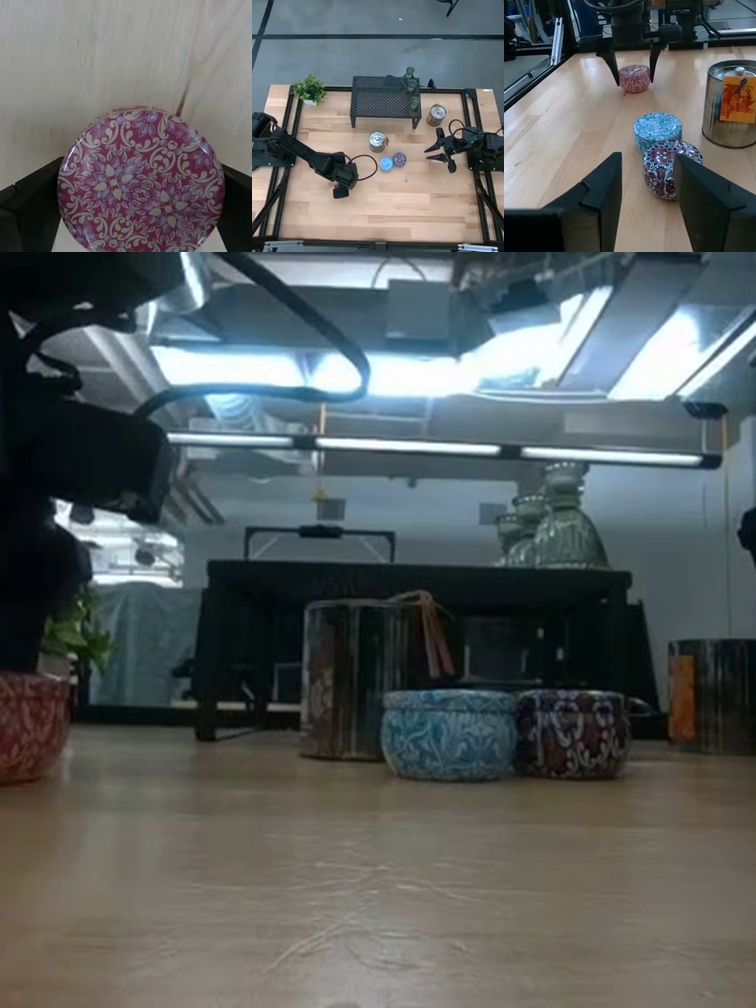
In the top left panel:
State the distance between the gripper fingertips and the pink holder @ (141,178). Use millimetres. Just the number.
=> 28
